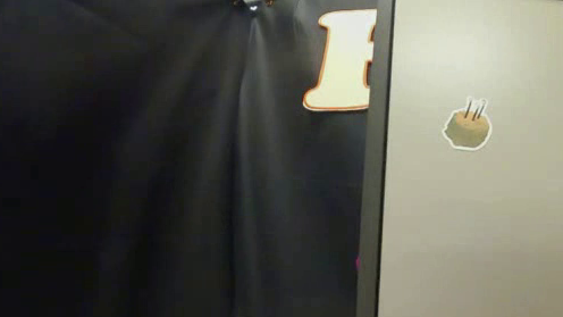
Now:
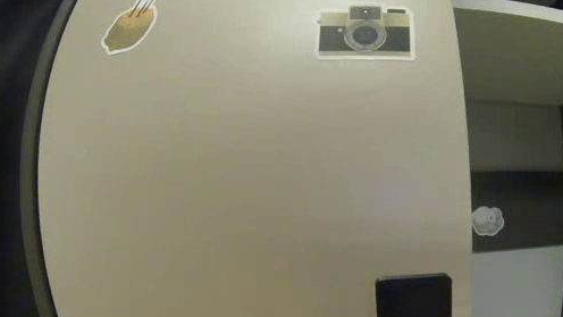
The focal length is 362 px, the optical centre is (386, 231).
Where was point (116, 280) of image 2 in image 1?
[451, 311]
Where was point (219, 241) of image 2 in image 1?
[538, 292]
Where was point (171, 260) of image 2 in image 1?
[503, 301]
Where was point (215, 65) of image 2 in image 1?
[544, 181]
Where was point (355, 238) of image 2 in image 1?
out of view
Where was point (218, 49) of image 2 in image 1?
[545, 169]
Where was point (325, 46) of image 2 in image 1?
out of view
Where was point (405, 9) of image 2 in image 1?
out of view
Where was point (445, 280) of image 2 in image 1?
out of view
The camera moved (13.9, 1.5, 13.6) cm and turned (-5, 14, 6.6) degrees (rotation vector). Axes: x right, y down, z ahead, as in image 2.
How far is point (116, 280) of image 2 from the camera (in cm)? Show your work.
Same point in image 1: (451, 311)
Lens distortion: too large to triangulate
Depth ≈ 16.1 cm
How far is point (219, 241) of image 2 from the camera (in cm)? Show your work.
Same point in image 1: (538, 292)
Lens distortion: too large to triangulate
Depth ≈ 16.4 cm
